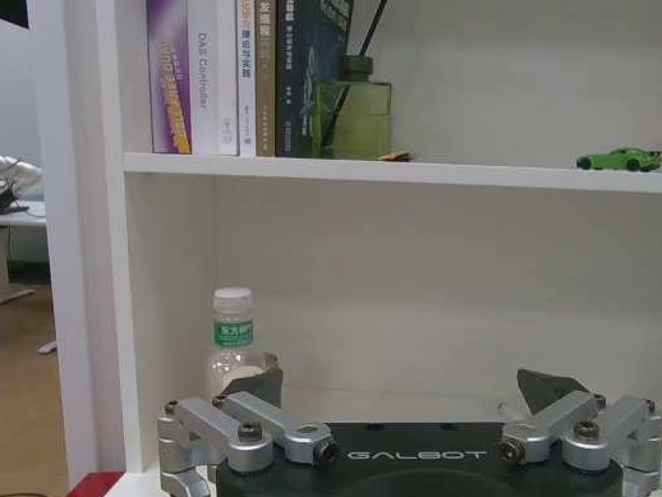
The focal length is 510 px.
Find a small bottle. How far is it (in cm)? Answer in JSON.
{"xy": [352, 119], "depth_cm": 57.6}
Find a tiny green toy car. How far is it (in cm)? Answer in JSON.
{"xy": [635, 160], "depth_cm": 50.3}
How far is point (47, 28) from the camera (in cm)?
69.7
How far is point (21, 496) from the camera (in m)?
1.64
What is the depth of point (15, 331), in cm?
310.1
